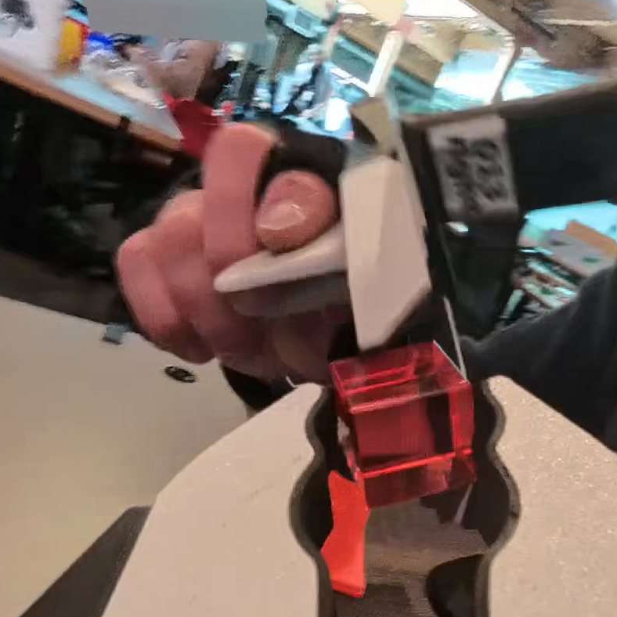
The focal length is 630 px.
I'd like the distance from the camera to the point at (123, 508). Use inches. A rough figure will do. -> Roughly 18 inches
Between the point at (123, 508) and the point at (101, 456), what's the distance in inches? A rough figure will do. -> Roughly 3 inches
depth from camera for the point at (610, 386)
Use inches. A rough figure will do. -> Roughly 17 inches
